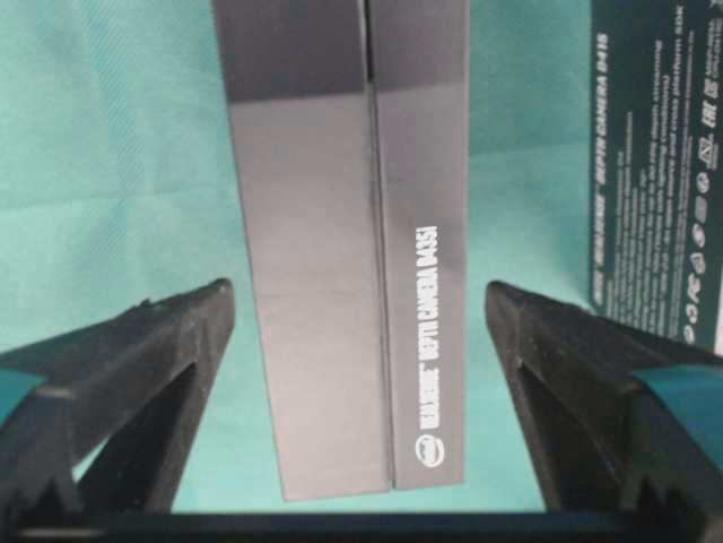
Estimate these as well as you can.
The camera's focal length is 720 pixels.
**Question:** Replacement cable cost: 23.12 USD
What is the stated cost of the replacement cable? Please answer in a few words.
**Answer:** 23.12 USD

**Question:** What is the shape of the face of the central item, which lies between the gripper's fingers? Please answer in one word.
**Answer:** Rectangular

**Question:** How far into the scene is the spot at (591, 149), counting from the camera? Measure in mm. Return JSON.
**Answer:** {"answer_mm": 253}

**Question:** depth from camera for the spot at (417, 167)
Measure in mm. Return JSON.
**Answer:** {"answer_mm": 153}

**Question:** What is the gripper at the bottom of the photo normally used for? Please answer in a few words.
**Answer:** Grasping and holding objects

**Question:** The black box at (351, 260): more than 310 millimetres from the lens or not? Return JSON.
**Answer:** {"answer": false}

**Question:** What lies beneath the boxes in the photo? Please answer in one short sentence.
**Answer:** A teal cloth lies beneath the boxes.

